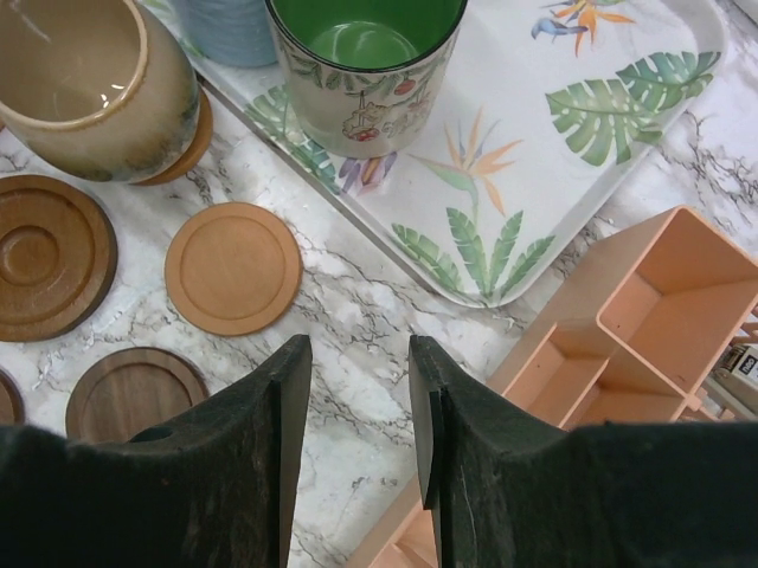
**Is the gap between the fingertips and the bare brown wooden coaster @ (x=59, y=251) smaller than 20 cm?
1: Yes 2: No**
2: No

**would 10 cm of forward travel leave the gripper short of the pale yellow ceramic cup
1: No 2: Yes**
2: Yes

**Do you need to move left to be aligned with the pale yellow ceramic cup?
1: No 2: Yes**
2: Yes

